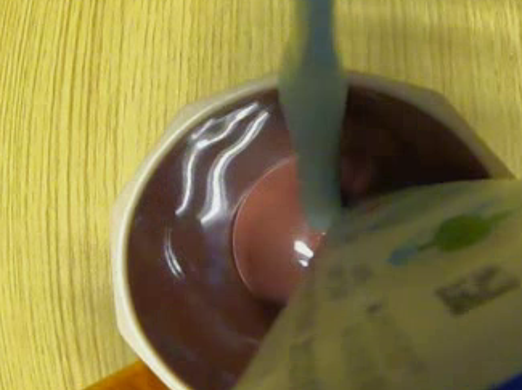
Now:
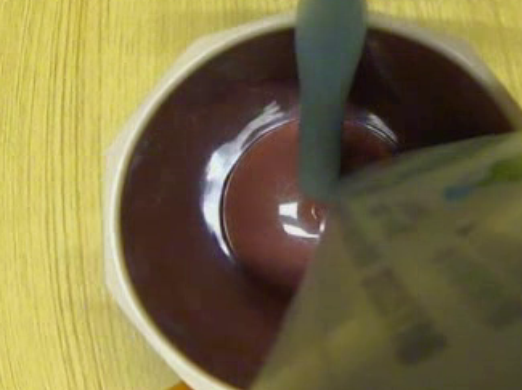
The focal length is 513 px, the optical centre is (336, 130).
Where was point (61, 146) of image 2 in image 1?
[66, 122]
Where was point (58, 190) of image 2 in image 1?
[59, 175]
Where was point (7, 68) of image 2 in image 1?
[9, 24]
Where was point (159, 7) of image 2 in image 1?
out of view
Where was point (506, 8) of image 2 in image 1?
out of view
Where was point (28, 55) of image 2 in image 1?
[35, 9]
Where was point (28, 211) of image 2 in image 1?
[21, 199]
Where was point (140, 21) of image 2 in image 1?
out of view
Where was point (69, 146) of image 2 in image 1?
[76, 122]
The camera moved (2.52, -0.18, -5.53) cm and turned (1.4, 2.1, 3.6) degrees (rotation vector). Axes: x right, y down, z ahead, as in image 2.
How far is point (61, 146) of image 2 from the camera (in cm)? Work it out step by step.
Match in image 1: (66, 122)
Lens distortion: too large to triangulate
Depth ≈ 26.7 cm
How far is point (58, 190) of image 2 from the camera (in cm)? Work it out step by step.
Match in image 1: (59, 175)
Lens distortion: too large to triangulate
Depth ≈ 26.2 cm
